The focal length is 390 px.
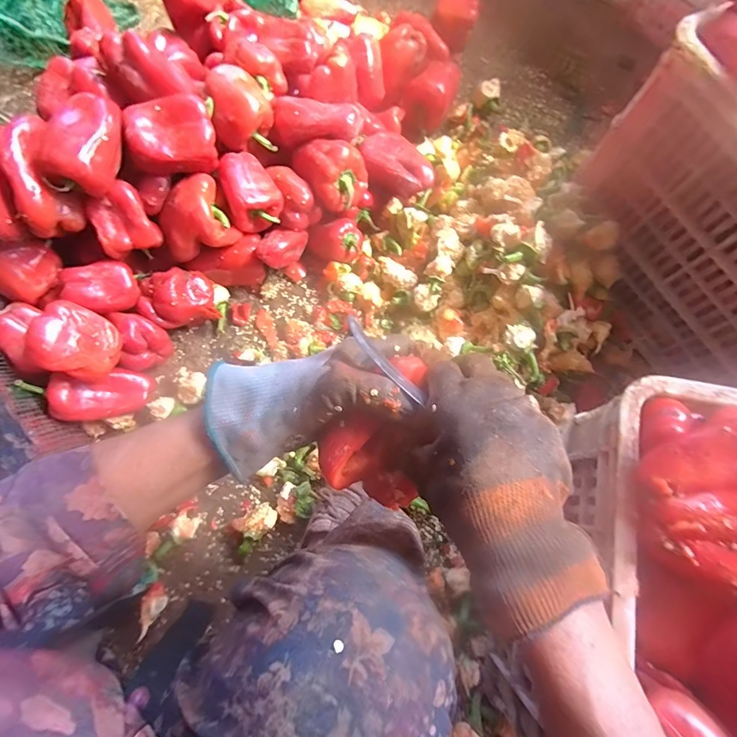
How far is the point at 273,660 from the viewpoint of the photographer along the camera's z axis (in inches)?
5.86

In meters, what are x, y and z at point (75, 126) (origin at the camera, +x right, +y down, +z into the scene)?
(-0.282, -0.233, 0.375)

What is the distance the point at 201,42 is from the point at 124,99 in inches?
8.63

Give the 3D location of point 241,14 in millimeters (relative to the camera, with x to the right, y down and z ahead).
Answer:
(-165, -464, 511)

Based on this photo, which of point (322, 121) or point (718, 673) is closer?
point (718, 673)

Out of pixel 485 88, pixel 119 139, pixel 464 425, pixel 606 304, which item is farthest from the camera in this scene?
pixel 485 88

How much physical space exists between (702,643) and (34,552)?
40.3 cm

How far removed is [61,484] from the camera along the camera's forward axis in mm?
215

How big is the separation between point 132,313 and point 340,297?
278 mm

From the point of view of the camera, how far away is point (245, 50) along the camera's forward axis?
1.553 ft

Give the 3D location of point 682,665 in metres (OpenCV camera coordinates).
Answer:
(0.210, 0.198, 0.260)

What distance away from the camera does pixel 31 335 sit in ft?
1.332

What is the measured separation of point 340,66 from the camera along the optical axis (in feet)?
1.647

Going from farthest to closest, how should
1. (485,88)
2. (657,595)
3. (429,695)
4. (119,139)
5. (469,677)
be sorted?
(485,88) → (469,677) → (119,139) → (657,595) → (429,695)

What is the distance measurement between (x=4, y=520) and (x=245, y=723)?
16.0cm

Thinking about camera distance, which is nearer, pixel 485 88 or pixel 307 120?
pixel 307 120

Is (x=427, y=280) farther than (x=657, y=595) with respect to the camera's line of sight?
Yes

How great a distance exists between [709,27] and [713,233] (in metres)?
0.183

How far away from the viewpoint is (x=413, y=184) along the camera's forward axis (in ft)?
1.822

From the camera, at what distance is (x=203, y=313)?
1.768ft

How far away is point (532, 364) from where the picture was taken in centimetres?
50.4

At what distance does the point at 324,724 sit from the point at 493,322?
1.600 feet

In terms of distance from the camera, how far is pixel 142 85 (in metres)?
0.402
